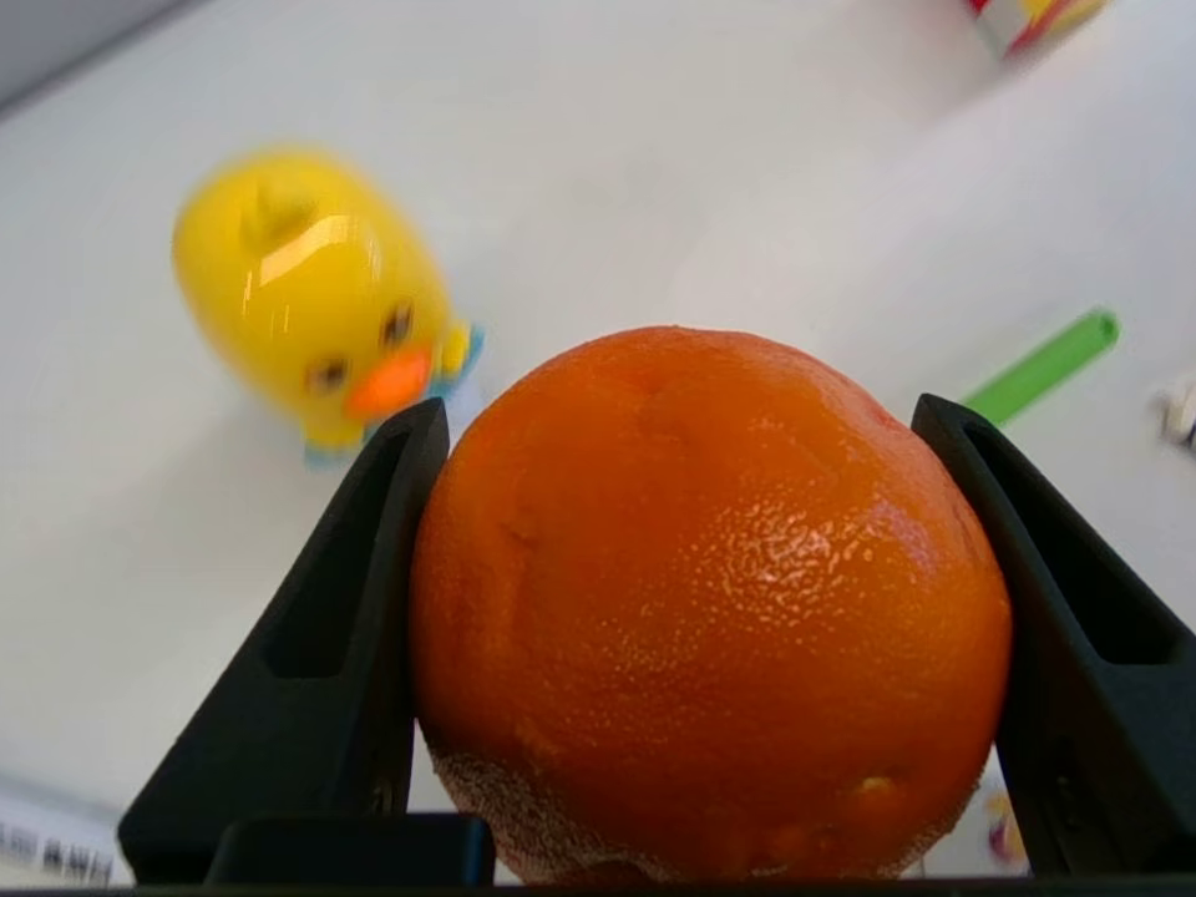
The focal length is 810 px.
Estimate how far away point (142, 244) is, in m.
0.265
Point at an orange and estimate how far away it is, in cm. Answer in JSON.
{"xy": [709, 631], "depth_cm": 6.9}
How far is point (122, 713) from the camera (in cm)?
24.3
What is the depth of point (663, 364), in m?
0.086
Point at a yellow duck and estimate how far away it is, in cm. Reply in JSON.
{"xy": [304, 269], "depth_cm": 15.4}
